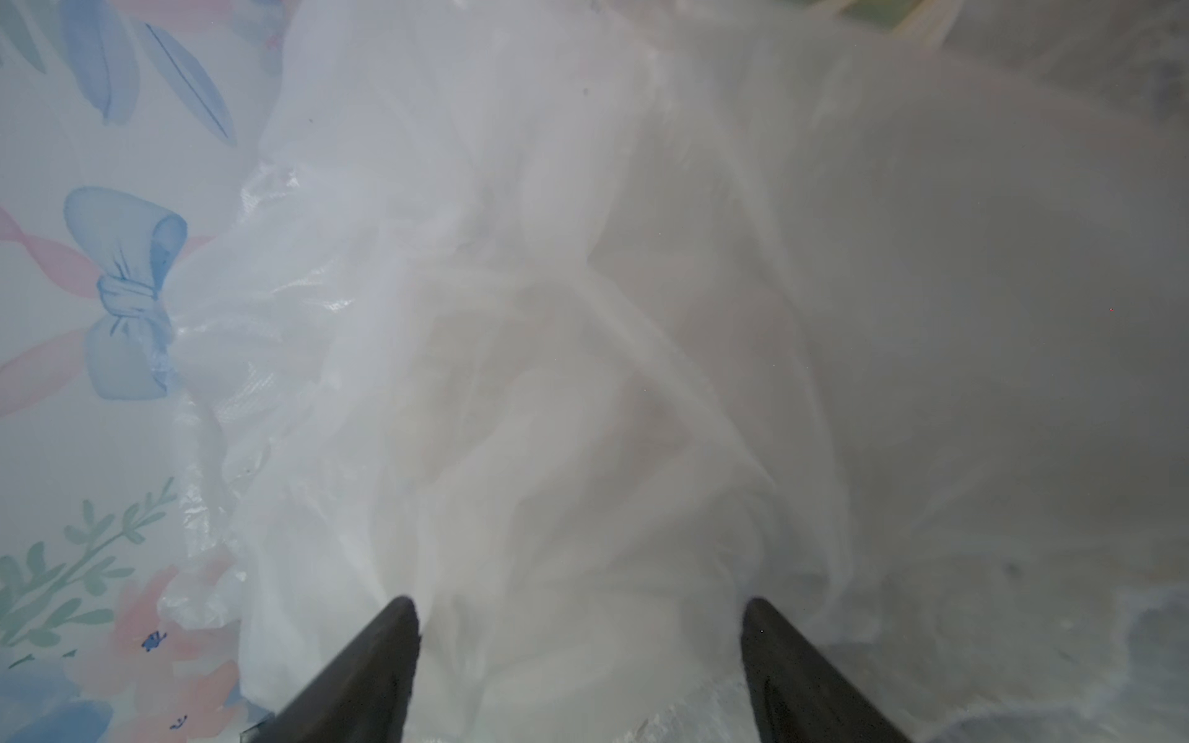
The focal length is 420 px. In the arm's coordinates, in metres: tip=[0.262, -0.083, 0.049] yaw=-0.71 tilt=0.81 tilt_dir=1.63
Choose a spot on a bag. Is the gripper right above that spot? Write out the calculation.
Bag: pixel (675, 308)
Where the gripper would land: (660, 564)
Offset right in the image ~ 0.008 m
Offset up in the image ~ 0.072 m
Image right, in the arm's axes = (cos(yaw), sin(yaw)) = (cos(-0.71), sin(-0.71)) = (0.758, -0.652)
Image up, in the arm's axes = (-sin(yaw), cos(yaw)) = (0.652, 0.758)
Move = offset right * image right + offset up * image up = 0.008 * (0.758, -0.652) + 0.072 * (0.652, 0.758) = (0.053, 0.049) m
Target = tip + move = (0.262, -0.083) + (0.053, 0.049) = (0.315, -0.034) m
Length of the move = sqrt(0.053**2 + 0.049**2) = 0.072 m
Lined up (within 0.02 m)? 0.072 >= 0.02, so no
